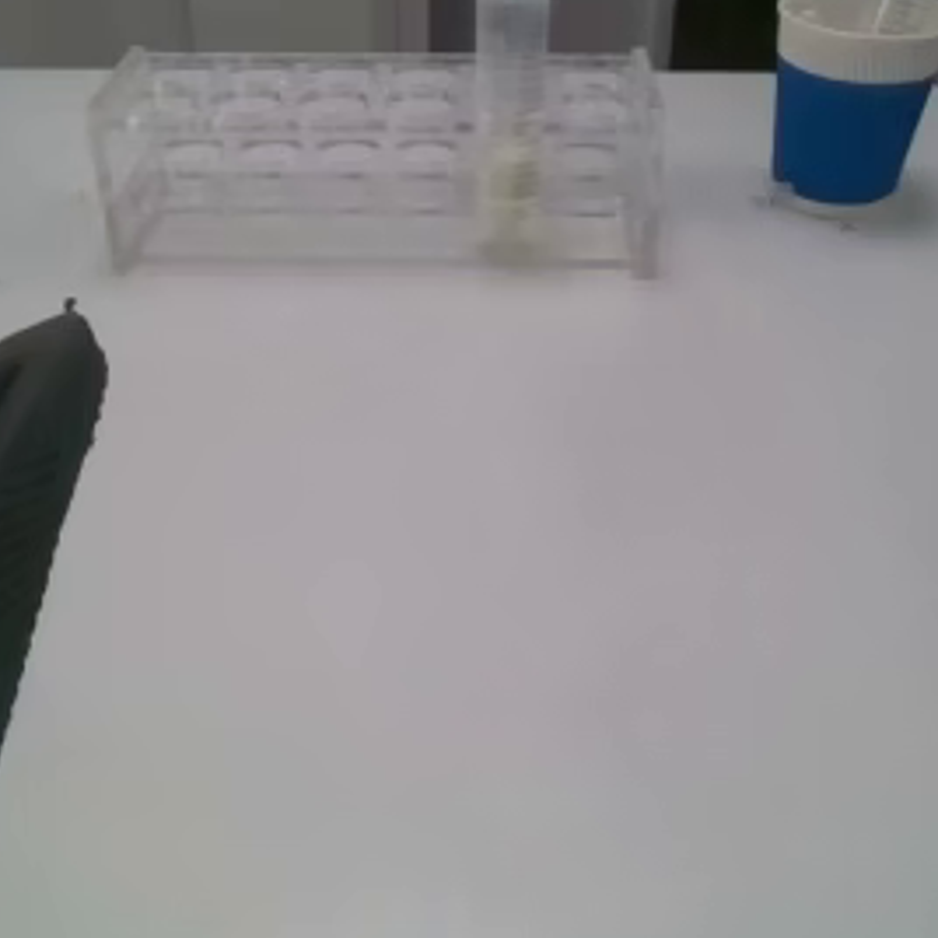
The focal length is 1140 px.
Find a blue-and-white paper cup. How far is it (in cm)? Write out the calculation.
Location: (855, 71)
Edge pixels: (779, 95), (926, 100)
Apparent size = √((926 − 779)² + (100 − 95)²) = 147 px
True size ≈ 6.3 cm
Distance = focal length × true size / apparent size = 1140 × 6.3 / 147 = 48.9 cm
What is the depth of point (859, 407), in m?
0.414
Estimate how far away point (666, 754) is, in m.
0.299
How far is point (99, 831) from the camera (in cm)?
28.3
